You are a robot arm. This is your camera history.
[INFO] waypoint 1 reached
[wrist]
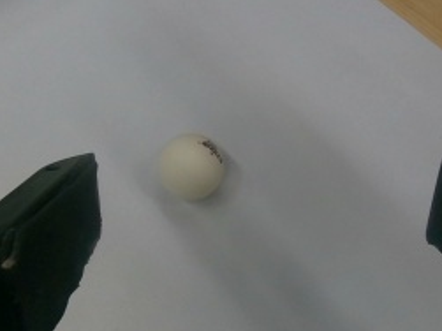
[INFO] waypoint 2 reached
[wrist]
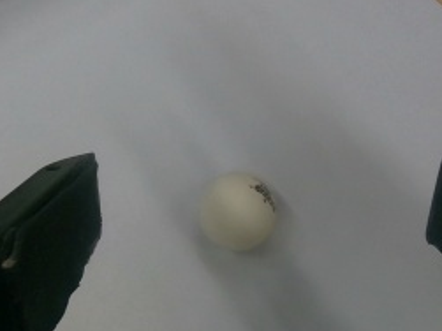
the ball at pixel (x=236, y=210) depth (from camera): 7.2 inches
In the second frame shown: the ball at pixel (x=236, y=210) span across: 1.4 inches
